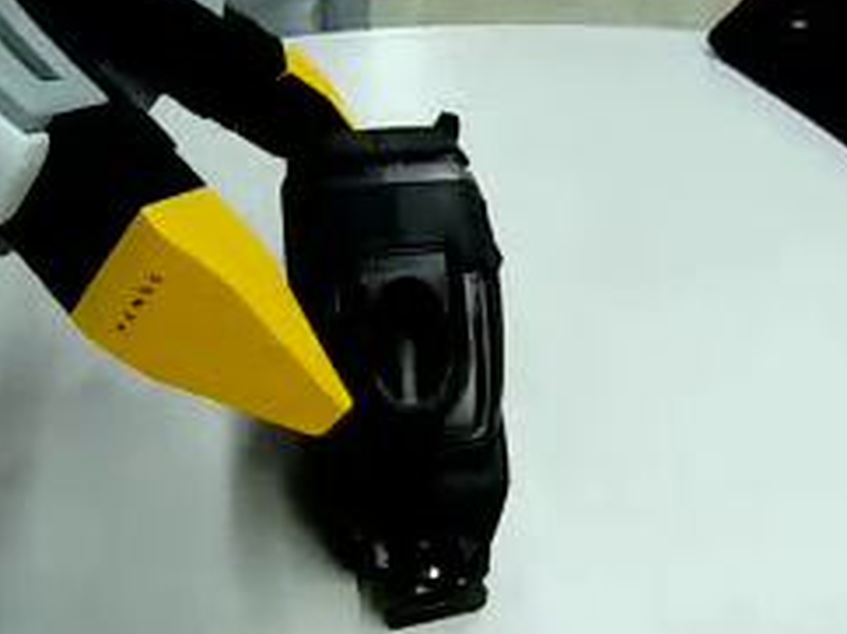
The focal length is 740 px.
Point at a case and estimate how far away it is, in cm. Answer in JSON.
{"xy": [404, 362], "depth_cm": 14.2}
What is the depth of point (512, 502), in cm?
19.1
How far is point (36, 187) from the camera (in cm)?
8.8
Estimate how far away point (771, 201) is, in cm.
33.1
